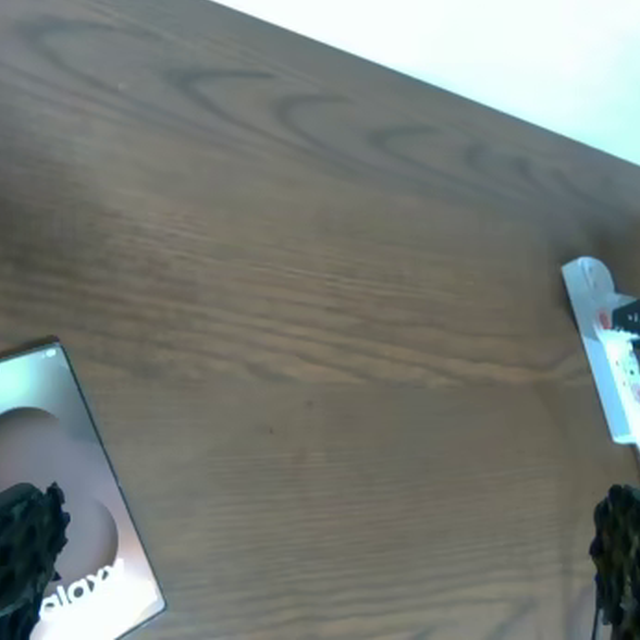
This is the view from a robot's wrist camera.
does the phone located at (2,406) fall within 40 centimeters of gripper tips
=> Yes.
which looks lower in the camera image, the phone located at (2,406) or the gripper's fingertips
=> The gripper's fingertips.
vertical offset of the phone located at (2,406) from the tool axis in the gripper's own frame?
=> 11.5 centimeters down.
